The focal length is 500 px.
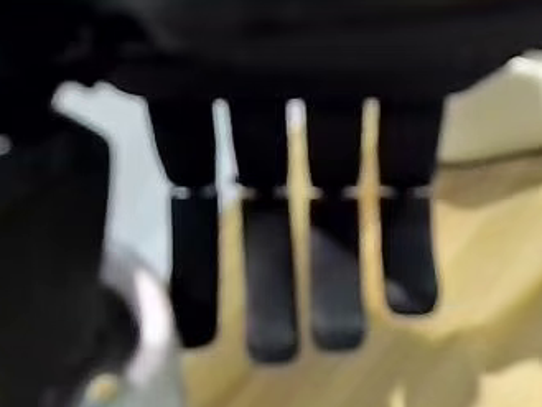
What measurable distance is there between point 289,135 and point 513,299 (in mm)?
113

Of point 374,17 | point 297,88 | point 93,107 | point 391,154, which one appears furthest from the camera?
point 93,107

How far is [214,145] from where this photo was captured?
0.11 m

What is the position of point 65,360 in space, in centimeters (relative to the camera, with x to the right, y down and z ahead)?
(-3.3, 2.5, 8.4)

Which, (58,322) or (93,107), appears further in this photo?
(93,107)

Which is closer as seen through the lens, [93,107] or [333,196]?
[333,196]

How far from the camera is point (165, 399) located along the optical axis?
0.10 meters

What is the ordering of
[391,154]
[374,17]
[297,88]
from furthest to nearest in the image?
[391,154], [297,88], [374,17]

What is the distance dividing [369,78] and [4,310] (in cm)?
5.9

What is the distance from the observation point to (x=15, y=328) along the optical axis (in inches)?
2.95

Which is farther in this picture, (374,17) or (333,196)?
(333,196)

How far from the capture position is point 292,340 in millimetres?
113

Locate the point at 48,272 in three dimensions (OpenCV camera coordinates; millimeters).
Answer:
(-32, 10, 77)

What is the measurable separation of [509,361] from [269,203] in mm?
101

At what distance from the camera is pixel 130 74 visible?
0.08 metres

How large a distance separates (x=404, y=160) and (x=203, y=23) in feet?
0.23

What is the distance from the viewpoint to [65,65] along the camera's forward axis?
0.07 meters

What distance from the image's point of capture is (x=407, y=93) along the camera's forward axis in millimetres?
74

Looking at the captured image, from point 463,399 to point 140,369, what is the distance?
12.0cm

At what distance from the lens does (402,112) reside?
10.4 cm

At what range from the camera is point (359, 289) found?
0.11 m

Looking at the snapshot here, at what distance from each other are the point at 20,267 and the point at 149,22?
0.04m

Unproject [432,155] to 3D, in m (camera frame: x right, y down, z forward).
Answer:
(0.037, -0.011, 0.110)
